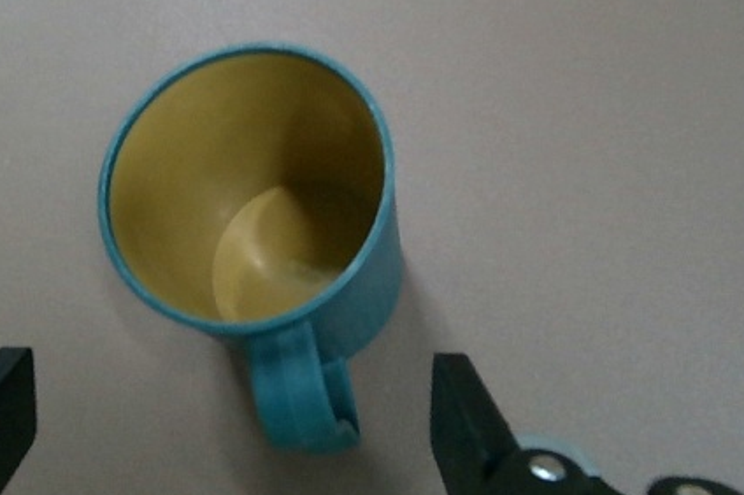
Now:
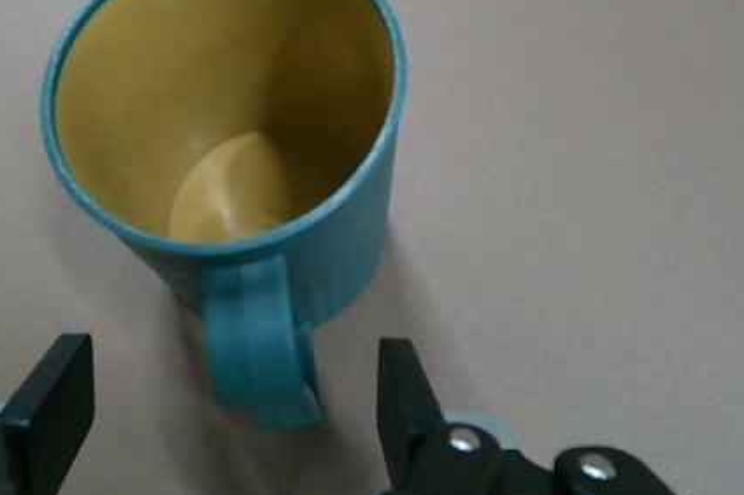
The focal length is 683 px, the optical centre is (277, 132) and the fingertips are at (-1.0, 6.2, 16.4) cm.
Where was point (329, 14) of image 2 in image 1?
[326, 93]
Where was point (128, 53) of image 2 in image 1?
[162, 152]
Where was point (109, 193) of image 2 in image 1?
[163, 281]
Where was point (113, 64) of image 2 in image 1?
[150, 164]
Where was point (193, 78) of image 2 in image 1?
[218, 157]
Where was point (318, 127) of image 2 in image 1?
[331, 177]
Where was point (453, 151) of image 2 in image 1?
[453, 184]
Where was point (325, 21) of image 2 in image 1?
[324, 97]
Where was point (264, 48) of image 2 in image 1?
[275, 123]
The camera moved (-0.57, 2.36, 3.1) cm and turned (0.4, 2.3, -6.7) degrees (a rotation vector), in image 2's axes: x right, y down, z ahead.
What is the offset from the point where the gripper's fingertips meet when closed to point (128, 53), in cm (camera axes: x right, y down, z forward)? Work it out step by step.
Same point in image 1: (162, 152)
Lens distortion: small
Corrected for the turn = (162, 152) rotated by (-0.4, -2.3, 6.7) degrees = (132, 142)
Shift in y = 142 - 53 = 89 px
Pixels from centre = 142 - 132 = 10 px
Depth = (focal length × move down - pixels from centre × move ahead) / shift = (683 × 2.36 - 10 × 3.1) / 89 = (1611.88 - 31) / 89 = 1580.88 / 89 = 17.8 cm
Right of the camera = (x - centre x) × depth / focal length = (128 - 277) × 17.8 / 683 = -3.9 cm
Down from the camera = (y - centre y) × depth / focal length = (53 - 132) × 17.8 / 683 = -2.1 cm
Offset = (right, down, depth) - fingertips = (-3.9, -2.1, 17.8) - (-1.0, 6.2, 16.4) = (-2.9, -8.3, 1.4) cm
Would the fingertips close on that exact spot? no
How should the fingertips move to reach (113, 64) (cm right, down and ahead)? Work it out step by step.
Same point in image 1: (150, 164)
Lens distortion: small
Corrected for the turn = (150, 164) rotated by (-0.4, -2.3, 6.7) degrees = (118, 152)
Shift in y = 152 - 64 = 88 px
Pixels from centre = 152 - 132 = 20 px
Depth = (focal length × move down - pixels from centre × move ahead) / shift = (683 × 2.36 - 20 × 3.1) / 88 = (1611.88 - 62) / 88 = 1549.88 / 88 = 17.6 cm
Right of the camera = (x - centre x) × depth / focal length = (113 - 277) × 17.6 / 683 = -4.2 cm
Down from the camera = (y - centre y) × depth / focal length = (64 - 132) × 17.6 / 683 = -1.8 cm
Offset = (right, down, depth) - fingertips = (-4.2, -1.8, 17.6) - (-1.0, 6.2, 16.4) = (-3.2, -8.0, 1.2) cm
Would the fingertips close on that exact spot? no
